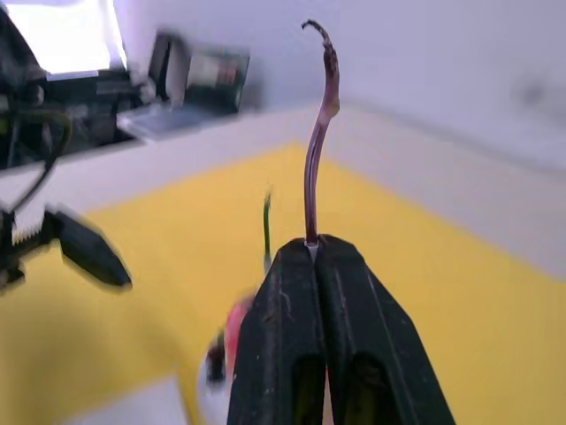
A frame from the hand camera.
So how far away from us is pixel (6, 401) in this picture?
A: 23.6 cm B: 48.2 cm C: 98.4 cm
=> A
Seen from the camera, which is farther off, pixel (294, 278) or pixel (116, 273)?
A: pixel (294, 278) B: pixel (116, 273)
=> B
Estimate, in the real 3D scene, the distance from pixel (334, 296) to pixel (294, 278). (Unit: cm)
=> 0.9 cm
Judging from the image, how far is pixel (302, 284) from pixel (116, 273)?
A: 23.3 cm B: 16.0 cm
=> B
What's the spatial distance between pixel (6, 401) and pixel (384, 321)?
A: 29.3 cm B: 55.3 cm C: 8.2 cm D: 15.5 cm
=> A
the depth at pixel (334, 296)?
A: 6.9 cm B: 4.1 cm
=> A
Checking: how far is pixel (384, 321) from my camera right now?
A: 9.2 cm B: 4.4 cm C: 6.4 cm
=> C
